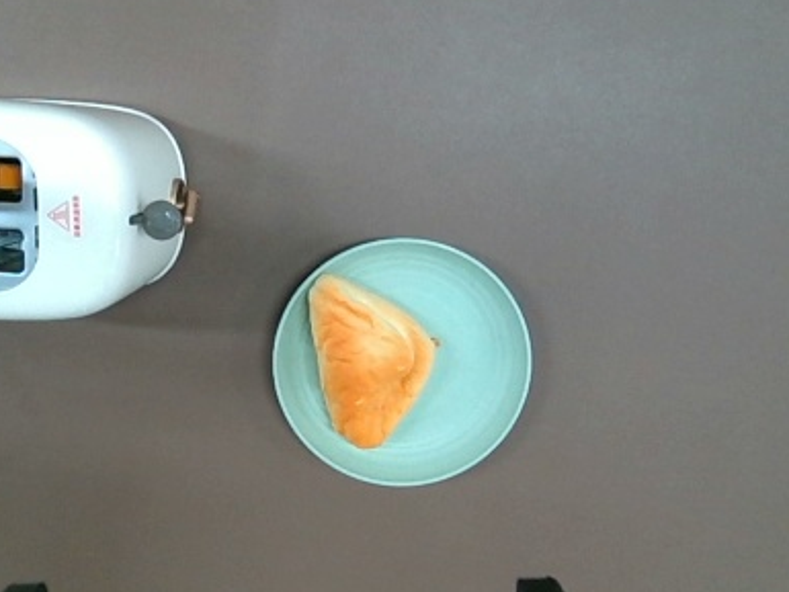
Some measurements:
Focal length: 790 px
<question>Turn this picture through a full turn: is the toaster then on the left or right of it?</question>
<answer>left</answer>
<question>Stitching this image onto the left end of a panorama, would the toaster sit nearer the stitch line than the far edge?</question>
<answer>no</answer>
